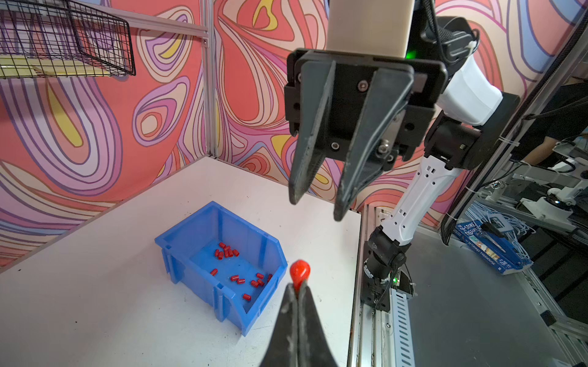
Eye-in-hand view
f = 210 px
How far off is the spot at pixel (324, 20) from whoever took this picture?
62.0 cm, roughly.
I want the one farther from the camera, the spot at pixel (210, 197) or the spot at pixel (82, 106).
It would be the spot at pixel (210, 197).
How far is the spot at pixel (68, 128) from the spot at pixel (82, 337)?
That's roughly 42.9 cm.
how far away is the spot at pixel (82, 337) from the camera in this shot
36.4 cm or so.
